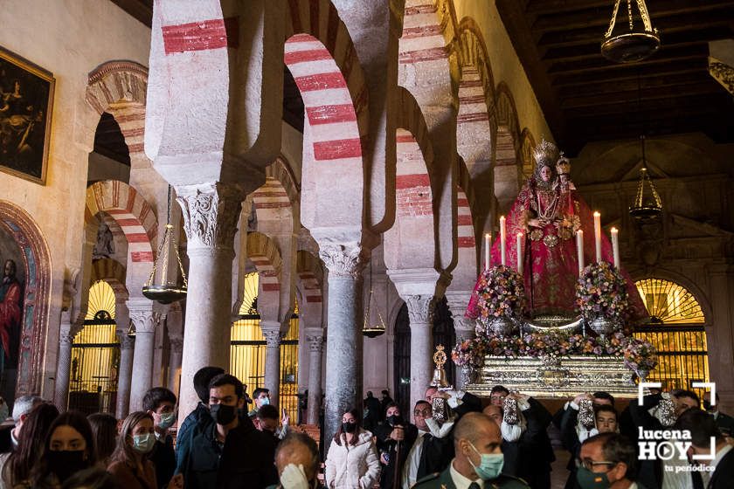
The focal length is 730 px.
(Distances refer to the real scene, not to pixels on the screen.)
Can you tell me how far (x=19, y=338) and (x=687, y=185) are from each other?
14.5m

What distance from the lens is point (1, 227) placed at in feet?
26.7

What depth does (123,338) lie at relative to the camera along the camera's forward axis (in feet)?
51.7

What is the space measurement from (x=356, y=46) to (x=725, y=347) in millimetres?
12101

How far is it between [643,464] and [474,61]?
24.3 feet

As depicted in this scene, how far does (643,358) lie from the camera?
6.17 meters

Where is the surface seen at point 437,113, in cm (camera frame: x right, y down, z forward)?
(90, -168, 938)

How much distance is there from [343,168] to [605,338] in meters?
2.75

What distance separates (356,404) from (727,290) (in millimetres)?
12476

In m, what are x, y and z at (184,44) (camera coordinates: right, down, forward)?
(-1.17, -1.29, 4.71)

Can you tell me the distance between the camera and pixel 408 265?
8836mm

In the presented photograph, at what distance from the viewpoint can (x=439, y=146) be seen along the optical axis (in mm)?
9281

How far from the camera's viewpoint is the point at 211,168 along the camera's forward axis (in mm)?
4496

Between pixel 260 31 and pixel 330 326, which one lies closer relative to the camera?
pixel 260 31

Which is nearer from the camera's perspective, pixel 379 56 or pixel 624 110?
pixel 379 56

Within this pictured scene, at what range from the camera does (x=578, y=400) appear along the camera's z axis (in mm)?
4375

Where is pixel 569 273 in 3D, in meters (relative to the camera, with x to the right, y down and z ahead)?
(2.04, 0.30, 7.37)

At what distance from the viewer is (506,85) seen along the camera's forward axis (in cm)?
1264

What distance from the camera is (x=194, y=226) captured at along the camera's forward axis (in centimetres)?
462

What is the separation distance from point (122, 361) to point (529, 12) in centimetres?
1066

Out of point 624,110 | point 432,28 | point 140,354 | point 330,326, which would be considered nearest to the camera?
point 330,326

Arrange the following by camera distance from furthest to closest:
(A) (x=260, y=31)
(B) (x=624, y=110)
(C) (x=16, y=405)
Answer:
(B) (x=624, y=110), (A) (x=260, y=31), (C) (x=16, y=405)

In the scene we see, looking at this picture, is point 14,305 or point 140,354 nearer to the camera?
point 14,305
